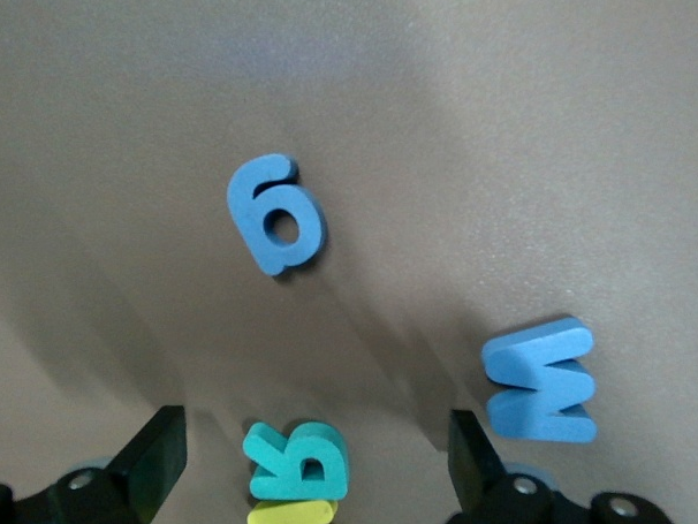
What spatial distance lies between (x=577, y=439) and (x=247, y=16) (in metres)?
0.159

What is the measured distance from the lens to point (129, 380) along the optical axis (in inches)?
6.11

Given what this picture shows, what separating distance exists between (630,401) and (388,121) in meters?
0.115

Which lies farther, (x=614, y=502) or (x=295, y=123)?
(x=295, y=123)

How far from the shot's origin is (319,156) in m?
0.131

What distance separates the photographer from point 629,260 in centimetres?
13.0

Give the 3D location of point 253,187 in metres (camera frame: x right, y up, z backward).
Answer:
(-0.027, 0.021, -0.128)

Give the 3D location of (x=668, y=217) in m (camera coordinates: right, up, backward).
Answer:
(0.090, 0.013, -0.126)

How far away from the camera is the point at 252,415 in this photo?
154mm

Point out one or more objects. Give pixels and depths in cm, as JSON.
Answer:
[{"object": "teal letter", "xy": [297, 458], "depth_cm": 14.8}]

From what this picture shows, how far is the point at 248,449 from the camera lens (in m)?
0.149

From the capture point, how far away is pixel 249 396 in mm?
152

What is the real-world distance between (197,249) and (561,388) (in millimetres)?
120

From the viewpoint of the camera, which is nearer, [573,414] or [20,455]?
[573,414]

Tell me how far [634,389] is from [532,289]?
4.6cm

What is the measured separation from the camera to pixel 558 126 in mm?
123

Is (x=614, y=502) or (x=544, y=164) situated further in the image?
(x=544, y=164)

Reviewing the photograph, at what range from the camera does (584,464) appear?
14.6 centimetres
